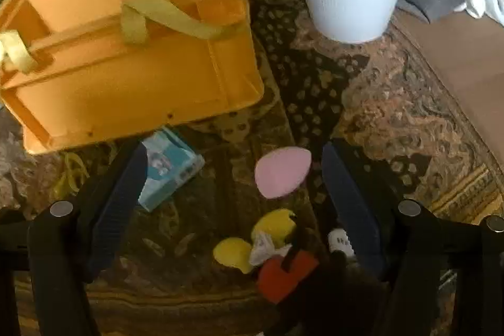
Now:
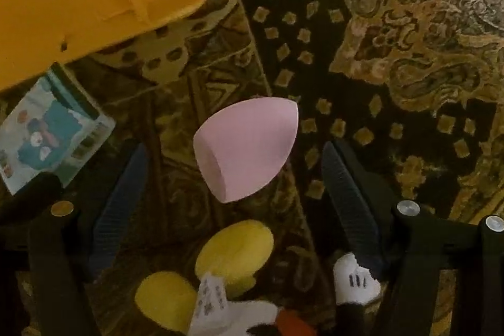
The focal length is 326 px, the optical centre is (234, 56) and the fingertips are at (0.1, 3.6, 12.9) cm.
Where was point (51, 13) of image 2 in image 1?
[169, 94]
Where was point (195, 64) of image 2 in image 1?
[253, 133]
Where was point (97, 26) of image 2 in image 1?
[195, 106]
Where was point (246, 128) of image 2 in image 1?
[280, 163]
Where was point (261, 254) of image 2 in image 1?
[289, 223]
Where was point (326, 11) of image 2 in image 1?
[330, 106]
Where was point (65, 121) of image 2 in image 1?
[178, 154]
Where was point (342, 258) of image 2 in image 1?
[333, 230]
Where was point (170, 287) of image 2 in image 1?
[236, 244]
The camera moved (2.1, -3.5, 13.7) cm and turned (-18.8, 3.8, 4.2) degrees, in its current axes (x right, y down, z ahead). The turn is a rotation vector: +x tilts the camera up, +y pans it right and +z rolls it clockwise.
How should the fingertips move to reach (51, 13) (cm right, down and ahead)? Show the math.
Match in image 1: (169, 94)
Lens distortion: too large to triangulate
Estimated depth ≈ 16.9 cm
Right of the camera ≈ -10.8 cm
Down from the camera ≈ -2.6 cm
From the fingertips = (right, down, depth) − fingertips = (-10.8, -2.6, 16.9) − (0.1, 3.6, 12.9) = (-10.9, -6.2, 4.0) cm
Between the fingers? no
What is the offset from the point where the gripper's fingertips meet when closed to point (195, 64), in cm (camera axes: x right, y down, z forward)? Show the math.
Match in image 1: (253, 133)
Lens distortion: small
Without the rotation = (253, 133) rotated by (18.8, -3.8, -4.2) degrees = (233, 24)
Disparity in y = 24 − 64 = -40 px
Pixels from centre = 24 − 56 = -32 px
Depth = (focal length × move down − pixels from centre × move ahead) ÷ disparity = (326 × (-3.5) − (-32) × 13.7) ÷ (-40) = (-1141 − (-438.4)) ÷ (-40) = -702.6 ÷ (-40) = 17.6 cm
Right of the camera = (x − centre x) × depth ÷ focal length = (195 − 234) × 17.6 ÷ 326 = -2.1 cm
Down from the camera = (y − centre y) × depth ÷ focal length = (64 − 56) × 17.6 ÷ 326 = 0.4 cm
From the fingertips = (right, down, depth) − fingertips = (-2.1, 0.4, 17.6) − (0.1, 3.6, 12.9) = (-2.2, -3.2, 4.7) cm
Between the fingers? no
